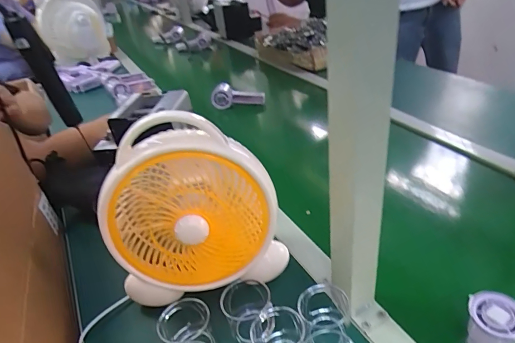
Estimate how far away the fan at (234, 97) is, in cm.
108.2
